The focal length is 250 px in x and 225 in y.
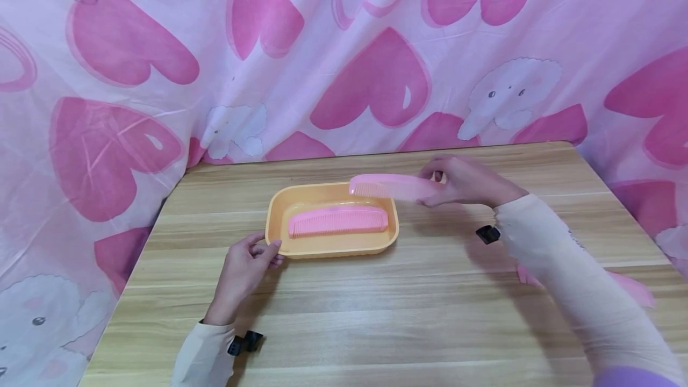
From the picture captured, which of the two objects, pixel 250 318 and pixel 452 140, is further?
pixel 452 140

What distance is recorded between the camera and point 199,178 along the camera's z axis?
24.79 inches

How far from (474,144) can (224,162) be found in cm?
64.0

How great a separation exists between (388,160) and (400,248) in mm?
257

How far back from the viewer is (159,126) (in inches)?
19.70

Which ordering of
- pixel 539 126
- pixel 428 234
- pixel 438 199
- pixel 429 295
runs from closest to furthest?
pixel 438 199
pixel 429 295
pixel 428 234
pixel 539 126

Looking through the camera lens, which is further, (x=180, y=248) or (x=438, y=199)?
(x=180, y=248)

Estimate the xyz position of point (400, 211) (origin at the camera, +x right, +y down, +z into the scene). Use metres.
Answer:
(0.124, 0.044, 0.537)

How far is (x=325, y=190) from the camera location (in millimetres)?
547

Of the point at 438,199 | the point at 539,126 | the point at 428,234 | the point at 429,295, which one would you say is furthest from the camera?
the point at 539,126

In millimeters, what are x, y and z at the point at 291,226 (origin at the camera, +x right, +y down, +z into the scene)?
(-103, 76, 497)

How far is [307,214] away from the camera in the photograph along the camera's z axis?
1.628 ft

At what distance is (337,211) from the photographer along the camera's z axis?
1.618ft

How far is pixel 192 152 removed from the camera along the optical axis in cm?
60.4

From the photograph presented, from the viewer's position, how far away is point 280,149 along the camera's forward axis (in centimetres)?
61.2

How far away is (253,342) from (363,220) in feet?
0.923

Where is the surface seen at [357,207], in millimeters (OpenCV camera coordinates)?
(29, 34, 498)

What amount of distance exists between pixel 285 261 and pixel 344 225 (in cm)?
13.7

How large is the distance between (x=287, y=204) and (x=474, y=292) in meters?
0.404

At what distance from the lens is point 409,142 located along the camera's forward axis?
2.015 ft

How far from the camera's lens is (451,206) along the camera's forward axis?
21.45 inches

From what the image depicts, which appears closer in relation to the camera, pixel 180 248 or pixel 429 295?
pixel 429 295

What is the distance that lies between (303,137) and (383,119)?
189mm
